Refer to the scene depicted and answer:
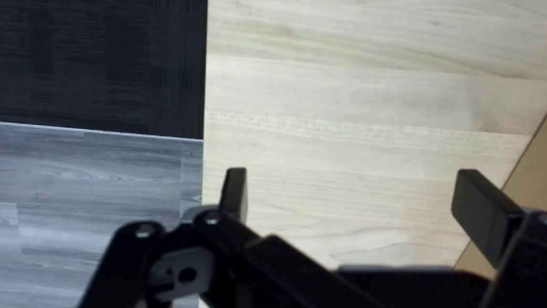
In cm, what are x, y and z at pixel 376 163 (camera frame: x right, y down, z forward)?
(8.1, 0.8, 30.2)

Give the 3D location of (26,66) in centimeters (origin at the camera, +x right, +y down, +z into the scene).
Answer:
(-75.7, -26.8, 118.6)

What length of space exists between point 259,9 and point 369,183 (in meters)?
0.16

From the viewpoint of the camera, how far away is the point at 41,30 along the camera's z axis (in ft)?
3.79

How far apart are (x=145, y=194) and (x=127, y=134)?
0.673ft

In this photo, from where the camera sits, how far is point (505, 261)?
0.296 ft

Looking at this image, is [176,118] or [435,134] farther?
[176,118]

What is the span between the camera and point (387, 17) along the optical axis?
0.897 ft

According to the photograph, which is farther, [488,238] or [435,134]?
[435,134]

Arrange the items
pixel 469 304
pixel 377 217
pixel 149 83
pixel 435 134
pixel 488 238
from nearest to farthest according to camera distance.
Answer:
pixel 469 304
pixel 488 238
pixel 435 134
pixel 377 217
pixel 149 83

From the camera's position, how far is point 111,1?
44.32 inches

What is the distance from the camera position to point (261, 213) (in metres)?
0.32

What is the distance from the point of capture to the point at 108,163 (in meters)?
1.25

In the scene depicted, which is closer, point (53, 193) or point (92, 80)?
point (92, 80)

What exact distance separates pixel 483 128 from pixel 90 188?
4.128 feet

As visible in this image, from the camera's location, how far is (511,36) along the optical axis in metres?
0.27

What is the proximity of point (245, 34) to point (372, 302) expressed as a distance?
241mm

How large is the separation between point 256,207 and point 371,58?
0.485 ft

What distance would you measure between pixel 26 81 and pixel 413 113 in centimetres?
127.4

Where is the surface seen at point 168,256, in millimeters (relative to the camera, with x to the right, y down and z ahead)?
(-29, 29, 109)

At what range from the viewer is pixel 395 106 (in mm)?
289

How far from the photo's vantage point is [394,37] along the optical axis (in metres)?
0.28

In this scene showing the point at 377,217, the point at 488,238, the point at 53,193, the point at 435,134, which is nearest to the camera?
the point at 488,238
